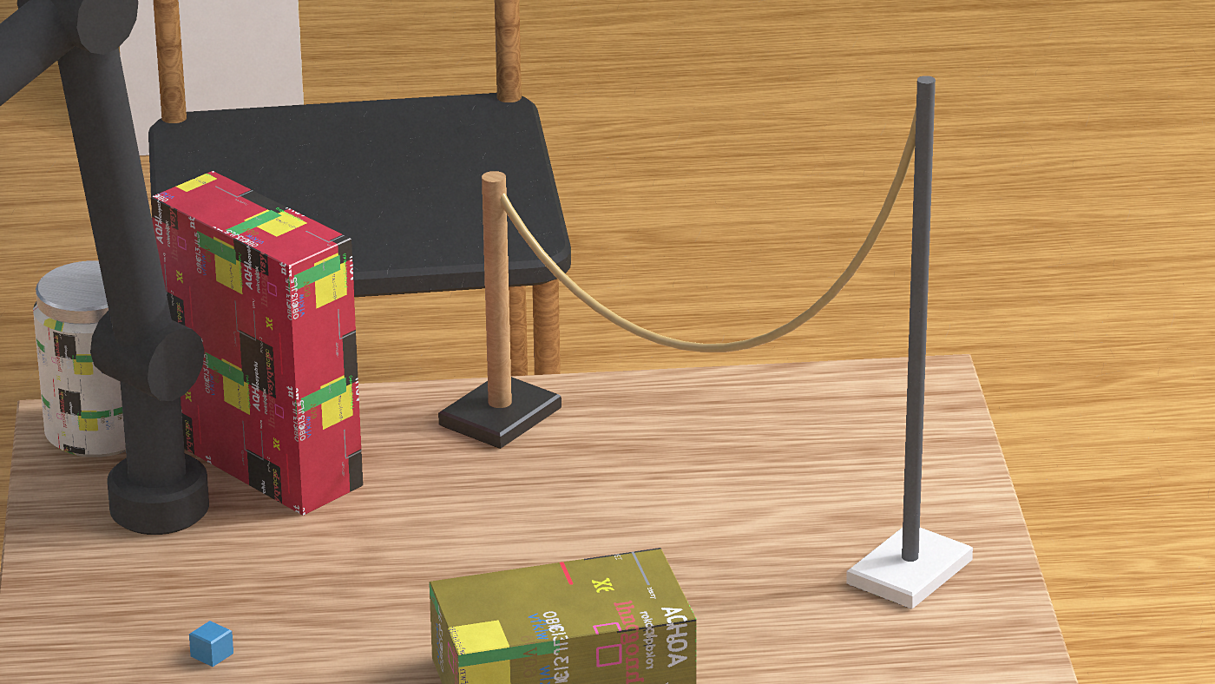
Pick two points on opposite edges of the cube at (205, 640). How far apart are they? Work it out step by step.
Real span: about 3.5 cm
Opposite edges: (189, 633), (232, 653)
Apparent span = sqrt((232 - 189)^2 + (653 - 633)^2) = 47 px
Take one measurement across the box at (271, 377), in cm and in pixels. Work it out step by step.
Real span: about 25.1 cm
Opposite edges: (245, 187), (290, 508)
Apparent span = sqrt((290 - 245)^2 + (508 - 187)^2) = 324 px
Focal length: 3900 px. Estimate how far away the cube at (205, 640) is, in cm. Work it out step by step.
Depth = focal length * real span / apparent span = 3900 * 3.5 / 47 = 290.4 cm
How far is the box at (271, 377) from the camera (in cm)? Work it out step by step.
Depth = focal length * real span / apparent span = 3900 * 25.1 / 324 = 302.1 cm
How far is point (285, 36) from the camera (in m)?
5.265
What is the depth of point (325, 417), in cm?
300.0
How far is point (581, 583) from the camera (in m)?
2.811
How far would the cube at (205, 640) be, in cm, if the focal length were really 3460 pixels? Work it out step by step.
Depth = focal length * real span / apparent span = 3460 * 3.5 / 47 = 257.7 cm
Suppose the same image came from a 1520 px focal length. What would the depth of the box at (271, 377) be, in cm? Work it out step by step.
Depth = focal length * real span / apparent span = 1520 * 25.1 / 324 = 117.8 cm
